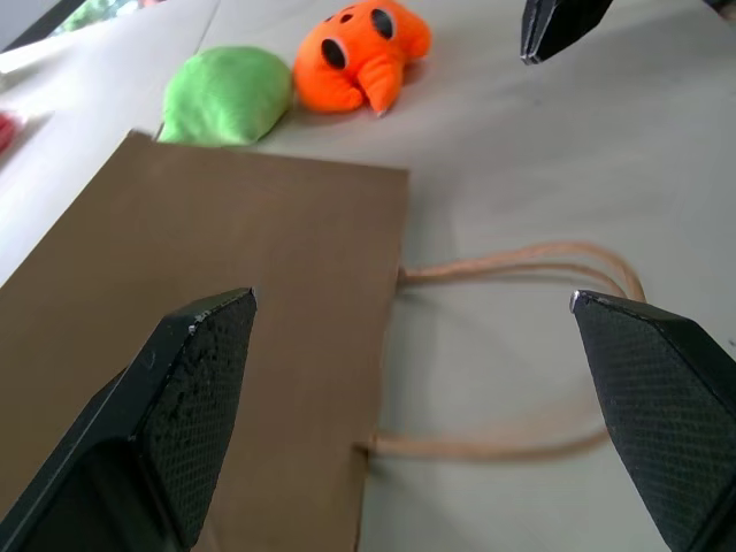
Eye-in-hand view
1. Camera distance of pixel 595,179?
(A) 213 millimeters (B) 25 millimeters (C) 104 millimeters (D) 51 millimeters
A
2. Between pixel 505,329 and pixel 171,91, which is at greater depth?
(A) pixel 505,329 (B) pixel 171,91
B
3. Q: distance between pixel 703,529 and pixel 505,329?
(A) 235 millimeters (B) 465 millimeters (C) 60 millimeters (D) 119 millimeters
D
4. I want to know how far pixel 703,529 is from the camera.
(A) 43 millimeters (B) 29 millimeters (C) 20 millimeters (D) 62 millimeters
D
